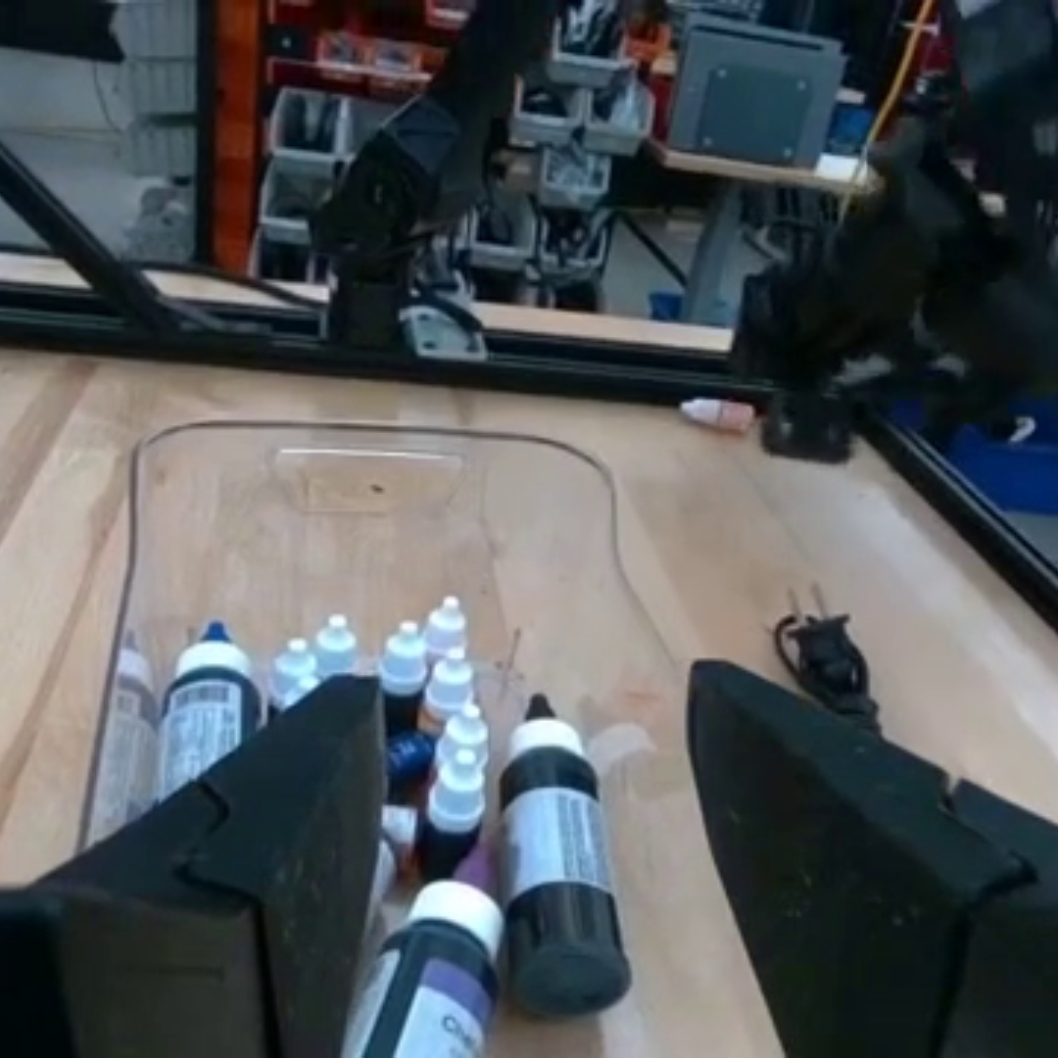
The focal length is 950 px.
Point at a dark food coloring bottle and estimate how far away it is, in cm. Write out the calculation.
Position in the image: (571, 974)
Endpoints: (506, 857), (606, 852)
Apparent span = √((606 − 506)² + (857 − 852)²) = 100 px
Real span ≈ 2.9 cm
Distance = focal length × real span ÷ apparent span = 950 × 2.9 ÷ 100 = 27.6 cm
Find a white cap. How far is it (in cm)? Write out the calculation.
Position in the image: (454, 900)
Endpoints: (418, 896), (500, 930)
Apparent span = √((500 − 418)² + (930 − 896)²) = 89 px
Real span ≈ 2.4 cm
Distance = focal length × real span ÷ apparent span = 950 × 2.4 ÷ 89 = 25.6 cm
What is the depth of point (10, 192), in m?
0.554
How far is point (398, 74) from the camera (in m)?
2.004
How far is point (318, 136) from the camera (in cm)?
208.2
